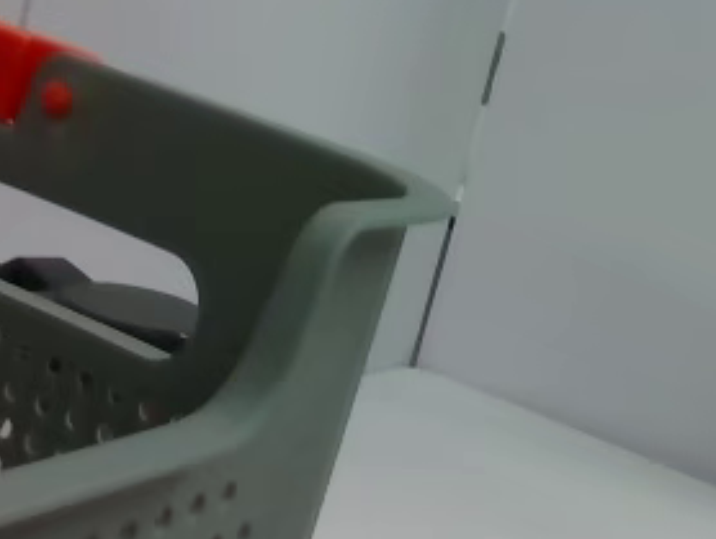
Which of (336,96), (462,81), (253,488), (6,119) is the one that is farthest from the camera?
(462,81)

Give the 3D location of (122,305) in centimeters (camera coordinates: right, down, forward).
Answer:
(-6.6, 1.0, 44.8)

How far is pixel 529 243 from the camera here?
35.47 inches

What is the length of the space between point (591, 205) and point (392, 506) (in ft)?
0.87

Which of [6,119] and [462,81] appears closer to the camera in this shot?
[6,119]

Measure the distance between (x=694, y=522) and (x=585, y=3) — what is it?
0.30 metres

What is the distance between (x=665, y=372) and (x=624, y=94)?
0.518 feet

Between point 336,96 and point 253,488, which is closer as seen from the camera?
point 253,488

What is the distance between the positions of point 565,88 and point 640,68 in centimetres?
4.5

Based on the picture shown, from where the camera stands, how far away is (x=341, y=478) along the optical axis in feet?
2.32

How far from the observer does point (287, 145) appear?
0.36 meters

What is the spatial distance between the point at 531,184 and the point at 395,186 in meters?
0.58

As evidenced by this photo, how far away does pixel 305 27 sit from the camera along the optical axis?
2.384 feet

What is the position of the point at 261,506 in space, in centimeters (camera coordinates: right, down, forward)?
(-1.8, 4.4, 29.6)

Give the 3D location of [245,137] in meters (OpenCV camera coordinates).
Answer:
(-0.026, -0.030, 0.364)

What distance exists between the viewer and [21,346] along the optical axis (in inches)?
15.66

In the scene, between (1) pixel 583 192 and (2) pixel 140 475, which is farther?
(1) pixel 583 192

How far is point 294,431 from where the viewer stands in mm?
296

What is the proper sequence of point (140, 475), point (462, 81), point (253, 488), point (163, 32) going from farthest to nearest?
1. point (462, 81)
2. point (163, 32)
3. point (253, 488)
4. point (140, 475)

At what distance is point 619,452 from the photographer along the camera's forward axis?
0.86 meters

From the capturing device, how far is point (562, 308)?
2.935 feet

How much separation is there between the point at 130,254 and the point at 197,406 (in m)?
0.30

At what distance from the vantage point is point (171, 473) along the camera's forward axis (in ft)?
0.81
